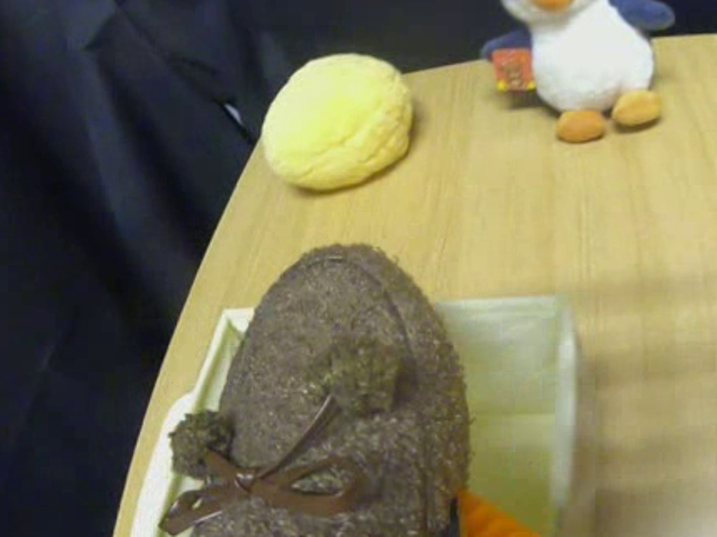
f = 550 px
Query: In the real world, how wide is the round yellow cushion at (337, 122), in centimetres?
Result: 14.7
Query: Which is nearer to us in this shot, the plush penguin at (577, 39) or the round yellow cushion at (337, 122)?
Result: plush penguin
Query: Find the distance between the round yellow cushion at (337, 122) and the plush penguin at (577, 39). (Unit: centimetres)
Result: 23.7
